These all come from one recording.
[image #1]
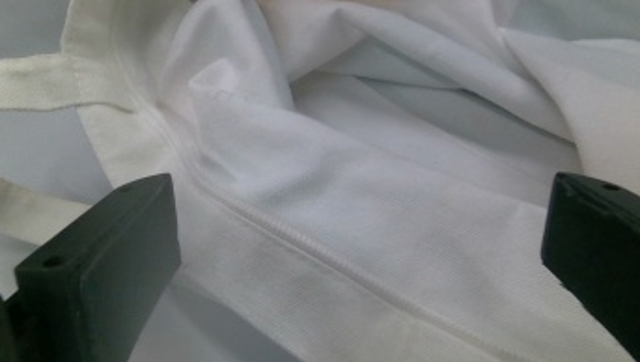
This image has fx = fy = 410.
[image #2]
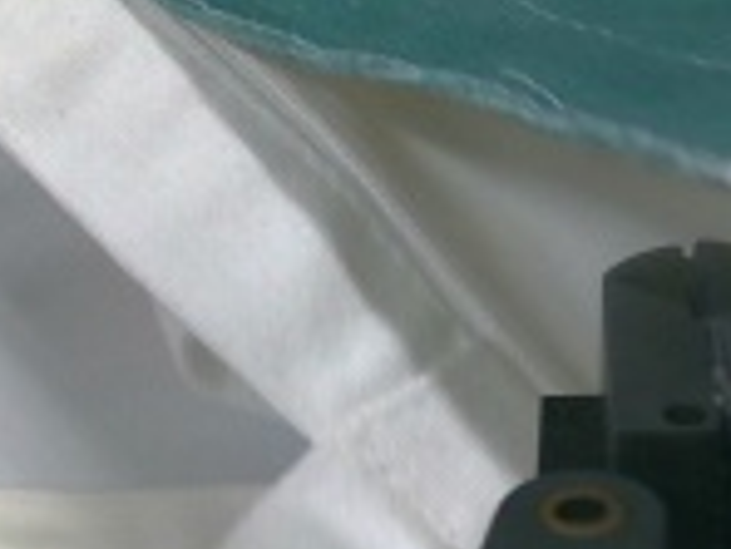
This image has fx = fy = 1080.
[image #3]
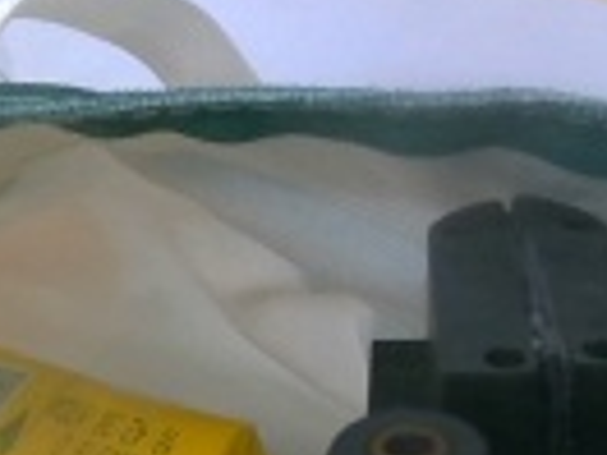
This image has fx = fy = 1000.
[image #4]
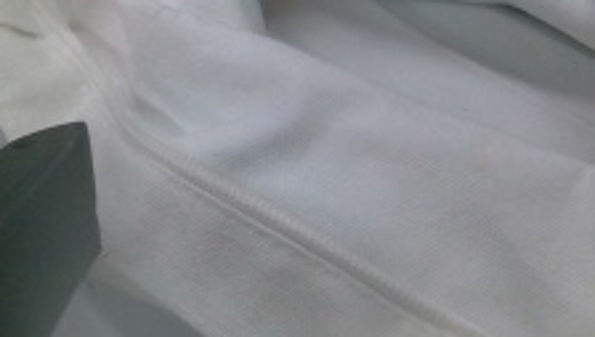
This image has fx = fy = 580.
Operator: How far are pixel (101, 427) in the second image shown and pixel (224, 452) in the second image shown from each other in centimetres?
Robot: 3.0
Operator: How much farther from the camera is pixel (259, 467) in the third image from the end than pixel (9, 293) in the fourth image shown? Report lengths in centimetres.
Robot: 15.2
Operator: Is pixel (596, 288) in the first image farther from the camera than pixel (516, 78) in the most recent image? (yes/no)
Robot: No.
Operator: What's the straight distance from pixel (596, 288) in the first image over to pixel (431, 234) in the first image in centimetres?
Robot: 5.1
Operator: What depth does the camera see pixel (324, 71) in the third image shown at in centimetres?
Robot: 37.4
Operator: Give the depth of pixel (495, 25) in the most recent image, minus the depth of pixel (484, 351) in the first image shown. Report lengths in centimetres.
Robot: 9.8
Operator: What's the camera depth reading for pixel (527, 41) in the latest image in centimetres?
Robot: 20.0
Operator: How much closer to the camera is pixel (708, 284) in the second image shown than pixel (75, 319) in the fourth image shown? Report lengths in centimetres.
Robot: 7.9
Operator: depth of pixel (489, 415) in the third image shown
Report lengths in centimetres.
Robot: 7.9
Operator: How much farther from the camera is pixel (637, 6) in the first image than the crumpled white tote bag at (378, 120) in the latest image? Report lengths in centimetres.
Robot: 3.3
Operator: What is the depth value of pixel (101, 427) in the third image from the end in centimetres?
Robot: 24.0
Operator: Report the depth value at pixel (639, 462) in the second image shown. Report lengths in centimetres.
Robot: 7.8
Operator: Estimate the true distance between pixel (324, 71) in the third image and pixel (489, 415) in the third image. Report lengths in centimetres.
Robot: 30.3
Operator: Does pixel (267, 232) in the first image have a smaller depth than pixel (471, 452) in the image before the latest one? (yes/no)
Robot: No.
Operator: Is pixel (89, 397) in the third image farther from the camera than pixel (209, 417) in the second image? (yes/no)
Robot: No.
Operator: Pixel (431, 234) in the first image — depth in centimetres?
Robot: 12.5
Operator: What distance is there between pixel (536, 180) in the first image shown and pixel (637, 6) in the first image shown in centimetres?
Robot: 8.3
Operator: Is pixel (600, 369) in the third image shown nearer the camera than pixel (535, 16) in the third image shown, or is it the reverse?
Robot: pixel (600, 369) in the third image shown
